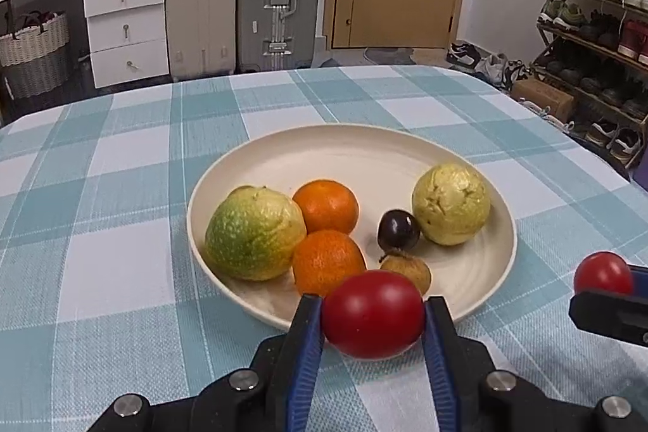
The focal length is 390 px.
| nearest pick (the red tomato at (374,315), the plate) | red tomato |
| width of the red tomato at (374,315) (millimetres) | 31 |
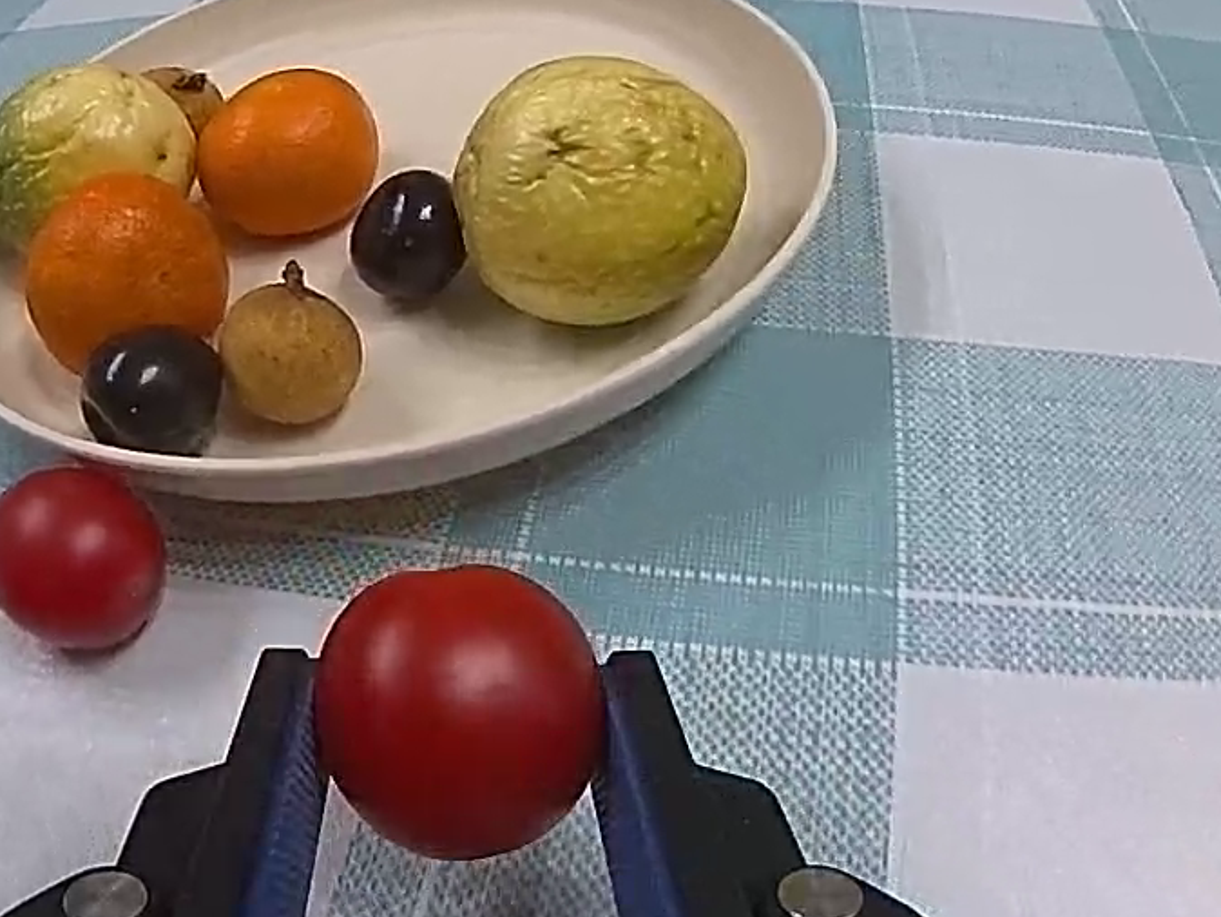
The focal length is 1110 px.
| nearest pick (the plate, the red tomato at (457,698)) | red tomato |
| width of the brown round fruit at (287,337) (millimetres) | 25 |
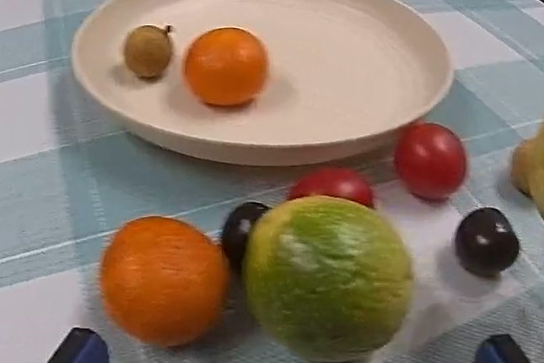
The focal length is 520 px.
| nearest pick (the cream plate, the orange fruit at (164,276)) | orange fruit |
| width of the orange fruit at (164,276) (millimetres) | 37 |
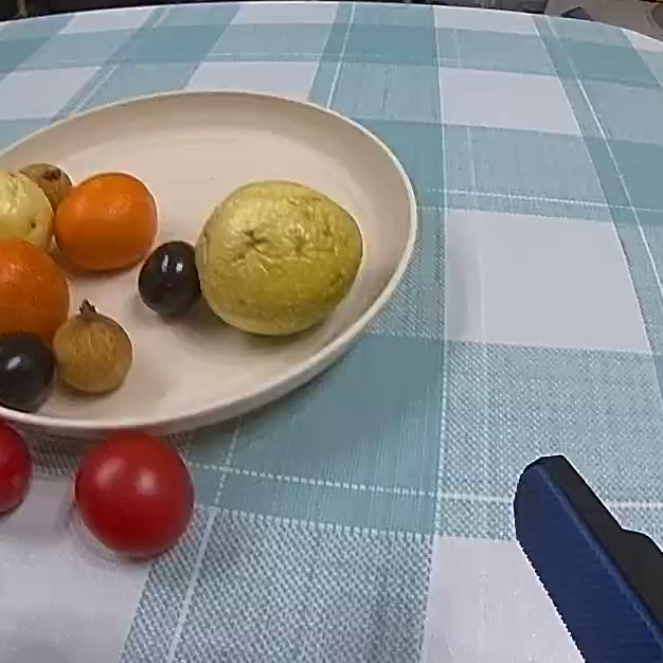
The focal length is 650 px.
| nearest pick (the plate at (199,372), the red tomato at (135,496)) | red tomato |
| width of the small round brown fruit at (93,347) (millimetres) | 25 |
